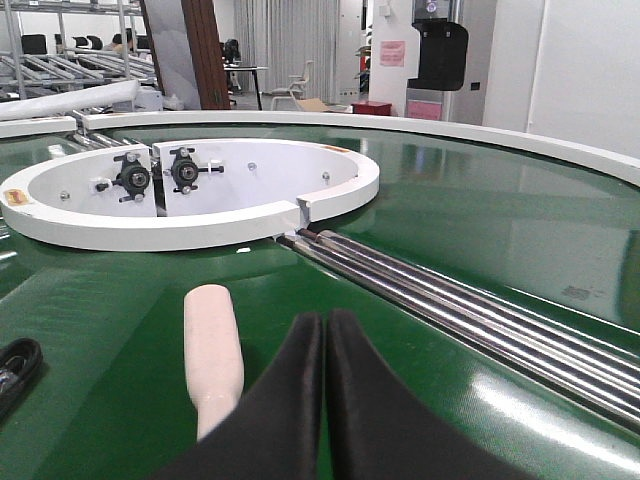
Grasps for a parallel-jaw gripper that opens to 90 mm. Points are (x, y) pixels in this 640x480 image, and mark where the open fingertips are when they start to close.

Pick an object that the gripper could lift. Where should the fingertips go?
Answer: [[170, 381], [256, 368]]

